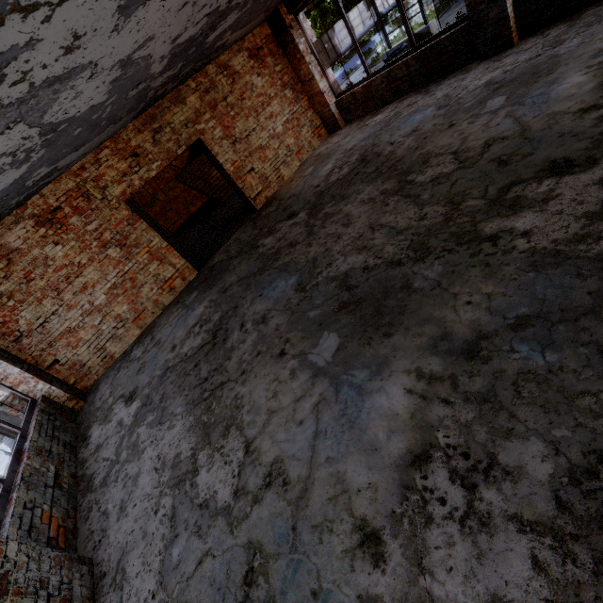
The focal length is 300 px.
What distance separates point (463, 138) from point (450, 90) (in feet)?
8.02

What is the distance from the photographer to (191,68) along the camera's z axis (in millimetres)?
6340

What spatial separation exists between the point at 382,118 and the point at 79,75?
6.33 m

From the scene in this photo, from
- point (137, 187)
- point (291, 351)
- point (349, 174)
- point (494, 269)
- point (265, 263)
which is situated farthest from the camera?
point (137, 187)

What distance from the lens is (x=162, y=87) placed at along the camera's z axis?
232 inches

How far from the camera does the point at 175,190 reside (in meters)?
15.4

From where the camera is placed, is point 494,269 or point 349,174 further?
point 349,174

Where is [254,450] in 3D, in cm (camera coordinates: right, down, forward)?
(-42, 133, 269)

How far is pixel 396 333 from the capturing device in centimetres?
265

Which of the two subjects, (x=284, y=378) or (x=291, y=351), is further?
(x=291, y=351)

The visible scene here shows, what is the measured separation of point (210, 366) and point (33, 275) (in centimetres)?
449

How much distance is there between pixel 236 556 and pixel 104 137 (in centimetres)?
706

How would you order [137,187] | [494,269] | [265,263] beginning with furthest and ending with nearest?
[137,187], [265,263], [494,269]

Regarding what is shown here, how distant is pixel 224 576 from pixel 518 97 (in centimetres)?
625

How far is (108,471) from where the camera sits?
3.87m

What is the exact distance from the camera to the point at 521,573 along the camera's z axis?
134cm

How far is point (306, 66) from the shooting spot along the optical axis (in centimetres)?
819

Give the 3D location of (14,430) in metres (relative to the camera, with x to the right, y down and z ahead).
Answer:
(-4.24, 1.90, 4.46)

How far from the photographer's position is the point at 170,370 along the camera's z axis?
15.8 ft

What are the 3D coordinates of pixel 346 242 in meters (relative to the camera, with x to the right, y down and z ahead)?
(0.63, -0.83, 4.26)

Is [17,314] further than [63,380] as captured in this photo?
No

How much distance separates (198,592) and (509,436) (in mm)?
2339

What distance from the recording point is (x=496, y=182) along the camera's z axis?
3234mm
